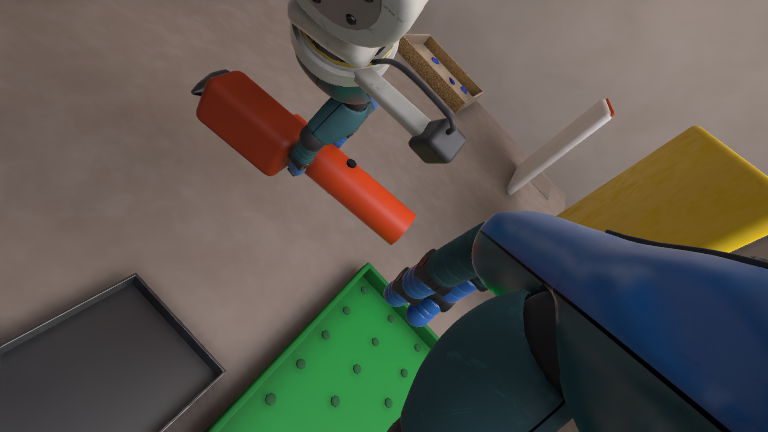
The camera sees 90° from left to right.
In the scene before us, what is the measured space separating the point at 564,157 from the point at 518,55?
2.299 feet

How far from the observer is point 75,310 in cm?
32.9

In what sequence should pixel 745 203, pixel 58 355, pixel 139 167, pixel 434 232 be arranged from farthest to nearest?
1. pixel 434 232
2. pixel 745 203
3. pixel 139 167
4. pixel 58 355

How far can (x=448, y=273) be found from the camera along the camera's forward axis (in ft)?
0.513

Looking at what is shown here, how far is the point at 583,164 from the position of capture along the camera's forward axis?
242.9 cm

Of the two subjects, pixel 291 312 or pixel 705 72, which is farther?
pixel 705 72

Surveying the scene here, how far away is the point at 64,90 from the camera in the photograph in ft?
1.496

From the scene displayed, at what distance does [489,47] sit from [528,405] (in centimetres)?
264.4

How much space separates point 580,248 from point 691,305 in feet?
0.091

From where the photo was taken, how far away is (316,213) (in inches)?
23.65

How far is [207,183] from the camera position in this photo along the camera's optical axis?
1.659 ft

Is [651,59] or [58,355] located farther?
[651,59]

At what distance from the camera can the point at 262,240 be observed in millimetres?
507

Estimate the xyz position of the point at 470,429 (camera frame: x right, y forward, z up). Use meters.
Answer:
(0.018, 0.079, -0.044)

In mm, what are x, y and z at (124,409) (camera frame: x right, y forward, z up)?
(-214, 318, -160)

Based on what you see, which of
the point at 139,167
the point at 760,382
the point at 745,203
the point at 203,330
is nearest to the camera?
the point at 760,382

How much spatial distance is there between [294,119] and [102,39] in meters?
0.399

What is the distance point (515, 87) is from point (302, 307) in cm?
234.3

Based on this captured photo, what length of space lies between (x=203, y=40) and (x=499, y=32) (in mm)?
2116

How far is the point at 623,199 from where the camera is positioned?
809 mm

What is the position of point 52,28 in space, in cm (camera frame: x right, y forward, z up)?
(-42.8, 49.7, 24.2)

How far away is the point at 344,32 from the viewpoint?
0.181 meters

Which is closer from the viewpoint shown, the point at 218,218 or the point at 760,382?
the point at 760,382
